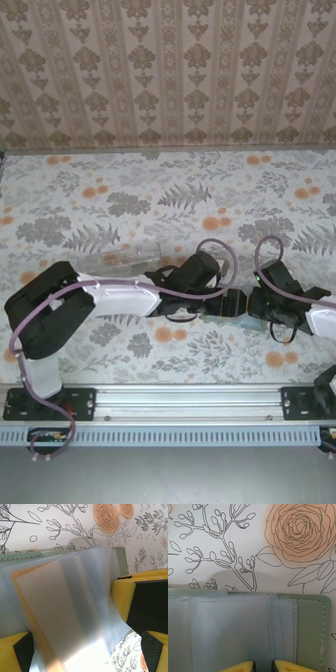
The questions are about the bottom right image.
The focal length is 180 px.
how far to strafe and how far to raise or lower to aim at the card holder at x=312, y=629
(Unit: millimetres) Use a full sentence.
Answer: The lateral and vertical move bringing the gripper in line with the card holder at x=312, y=629 is 25 mm to the right and 19 mm up.
The card holder at x=312, y=629 — how far ahead of the fingertips along the approach axis (millimetres)? Use a full sentence.
Answer: The remaining forward travel before the fingers are even with the card holder at x=312, y=629 is 8 mm.
